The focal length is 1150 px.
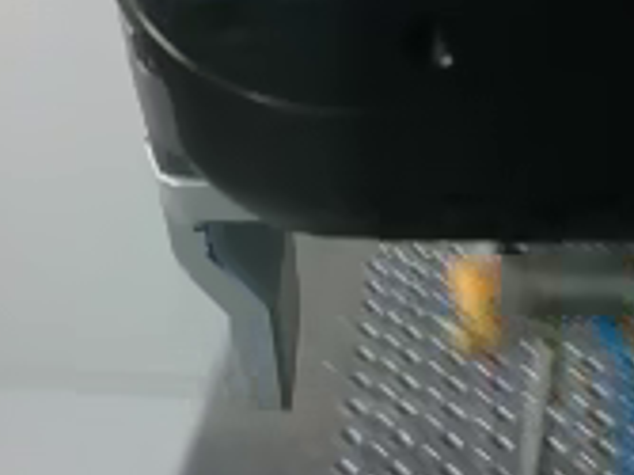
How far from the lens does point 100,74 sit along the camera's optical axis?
142.6 centimetres

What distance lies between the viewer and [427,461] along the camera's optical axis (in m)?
0.44

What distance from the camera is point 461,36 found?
0.08 metres

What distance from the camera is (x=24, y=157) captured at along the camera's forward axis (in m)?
1.49

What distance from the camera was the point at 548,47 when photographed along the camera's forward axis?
8.0 centimetres

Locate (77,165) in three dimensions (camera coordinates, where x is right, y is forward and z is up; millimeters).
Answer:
(-299, 1491, 90)

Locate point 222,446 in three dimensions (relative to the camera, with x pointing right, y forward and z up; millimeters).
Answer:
(-37, 445, -81)

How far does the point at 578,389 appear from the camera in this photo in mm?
474

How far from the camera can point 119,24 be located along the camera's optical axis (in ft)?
4.57

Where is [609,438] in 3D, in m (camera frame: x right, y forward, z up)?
(0.115, 0.444, -0.079)

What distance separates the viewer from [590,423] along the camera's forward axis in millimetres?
452

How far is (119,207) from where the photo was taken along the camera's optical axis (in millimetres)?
1514
